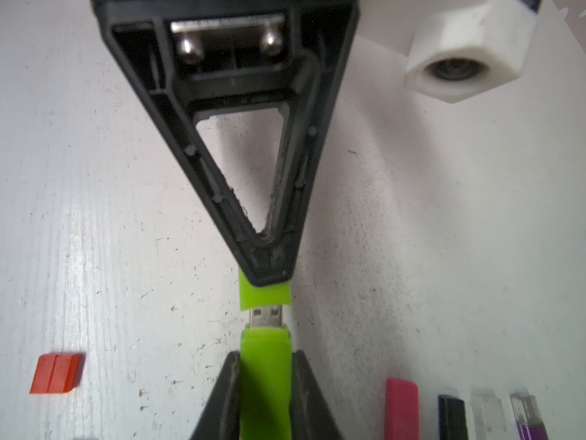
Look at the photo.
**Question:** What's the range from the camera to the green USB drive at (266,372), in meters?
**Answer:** Approximately 0.089 meters

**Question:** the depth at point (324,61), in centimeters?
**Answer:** Approximately 7.1 centimeters

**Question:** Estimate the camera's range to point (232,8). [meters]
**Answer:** Approximately 0.059 meters

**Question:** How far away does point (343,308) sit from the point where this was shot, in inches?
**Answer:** Approximately 7.3 inches

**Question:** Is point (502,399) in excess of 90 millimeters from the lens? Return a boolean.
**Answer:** True

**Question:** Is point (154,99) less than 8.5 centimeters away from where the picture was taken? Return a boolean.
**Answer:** True

